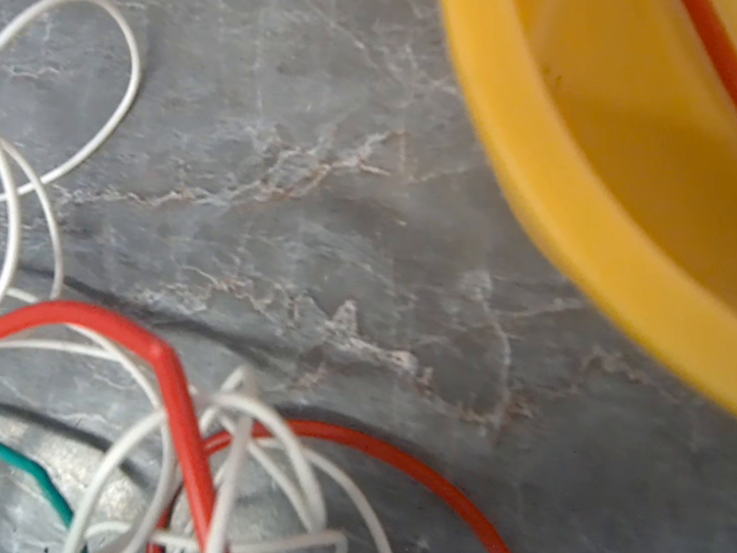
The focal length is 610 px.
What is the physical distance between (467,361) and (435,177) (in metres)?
0.03

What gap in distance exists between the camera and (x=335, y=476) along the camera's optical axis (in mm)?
121

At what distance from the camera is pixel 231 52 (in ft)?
0.42

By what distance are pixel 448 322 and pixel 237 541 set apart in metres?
0.06

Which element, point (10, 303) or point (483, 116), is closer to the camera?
point (483, 116)

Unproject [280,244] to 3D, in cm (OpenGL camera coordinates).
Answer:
(-1.9, 0.6, -12.5)

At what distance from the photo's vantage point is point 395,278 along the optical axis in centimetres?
12.3

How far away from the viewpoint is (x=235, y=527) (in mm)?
121

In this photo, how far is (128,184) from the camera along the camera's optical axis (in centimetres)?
12.7

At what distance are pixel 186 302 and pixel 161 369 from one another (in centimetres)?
5.3

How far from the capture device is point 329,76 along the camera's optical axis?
0.413ft

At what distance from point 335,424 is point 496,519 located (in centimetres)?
3.2

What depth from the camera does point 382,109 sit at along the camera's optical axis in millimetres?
125

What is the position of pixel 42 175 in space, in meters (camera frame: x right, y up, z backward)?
(-0.075, 0.022, -0.129)

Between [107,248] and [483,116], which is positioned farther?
[107,248]

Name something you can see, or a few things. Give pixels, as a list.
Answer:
- red cable [179,414]

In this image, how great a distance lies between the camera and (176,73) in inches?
5.03
